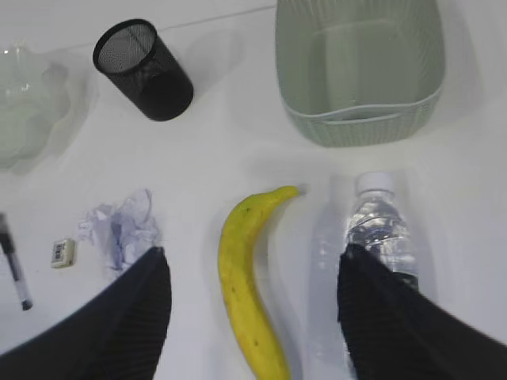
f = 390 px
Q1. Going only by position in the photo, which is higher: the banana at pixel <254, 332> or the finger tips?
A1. The finger tips.

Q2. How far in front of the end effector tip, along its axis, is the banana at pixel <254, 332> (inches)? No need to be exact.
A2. 6 inches.

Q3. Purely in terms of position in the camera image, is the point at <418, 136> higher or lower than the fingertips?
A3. Higher.

